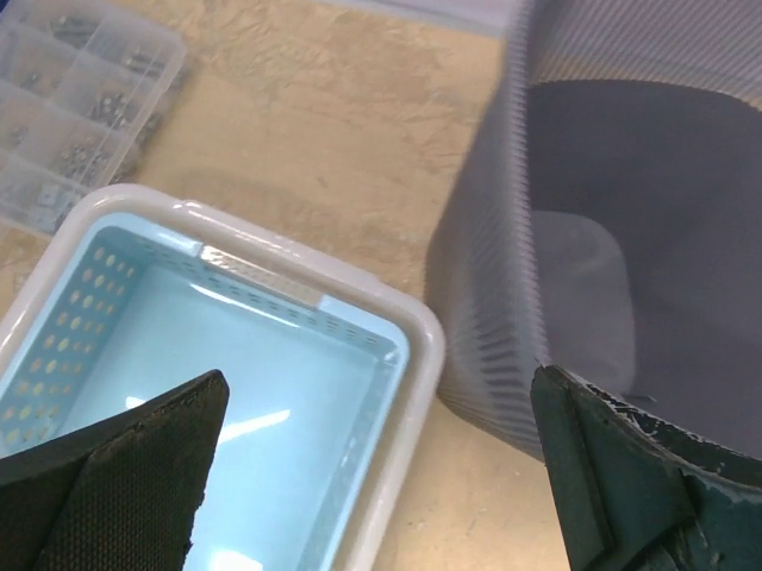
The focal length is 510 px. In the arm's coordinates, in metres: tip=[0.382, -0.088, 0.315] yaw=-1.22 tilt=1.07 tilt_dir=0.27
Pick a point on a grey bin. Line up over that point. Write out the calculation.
Grey bin: pixel (676, 238)
Where the gripper would land: (353, 399)
Gap right in the image: about 0.252 m
Gap up in the image: about 0.126 m
Image right, in the arm's axes = (cos(yaw), sin(yaw)) = (cos(-1.22), sin(-1.22)) = (0.344, -0.939)
Image up, in the arm's axes = (-sin(yaw), cos(yaw)) = (0.939, 0.344)
Move = gap right * image right + gap up * image up = 0.252 * (0.344, -0.939) + 0.126 * (0.939, 0.344) = (0.205, -0.193) m
Goal = tip + move = (0.382, -0.088) + (0.205, -0.193) = (0.587, -0.281) m
Length of the move = sqrt(0.205^2 + (-0.193)^2) = 0.282 m
Lined up before the move (within 0.02 m)? 0.282 >= 0.02, so no
